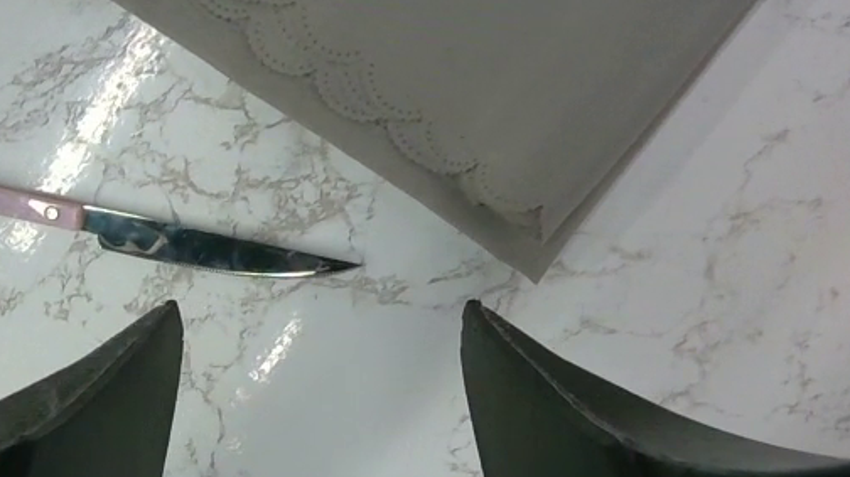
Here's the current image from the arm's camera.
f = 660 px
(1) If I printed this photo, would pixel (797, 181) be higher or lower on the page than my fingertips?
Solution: Higher.
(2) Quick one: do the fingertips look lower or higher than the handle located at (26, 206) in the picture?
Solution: Lower.
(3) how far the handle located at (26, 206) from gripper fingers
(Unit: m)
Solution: Around 0.189 m.
